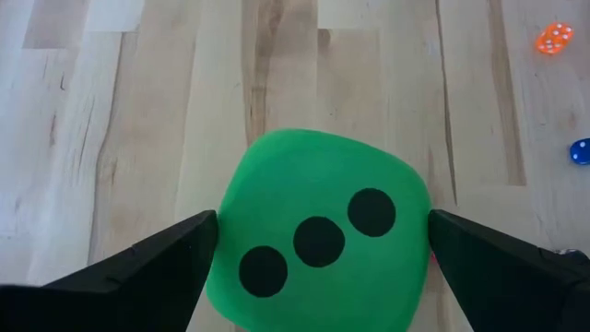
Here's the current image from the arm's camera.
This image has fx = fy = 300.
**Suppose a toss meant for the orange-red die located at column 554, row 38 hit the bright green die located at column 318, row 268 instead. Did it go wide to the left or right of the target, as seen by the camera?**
left

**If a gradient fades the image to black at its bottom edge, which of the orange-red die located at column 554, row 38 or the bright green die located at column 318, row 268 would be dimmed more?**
the bright green die

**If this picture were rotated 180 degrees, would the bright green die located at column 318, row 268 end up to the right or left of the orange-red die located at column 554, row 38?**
right

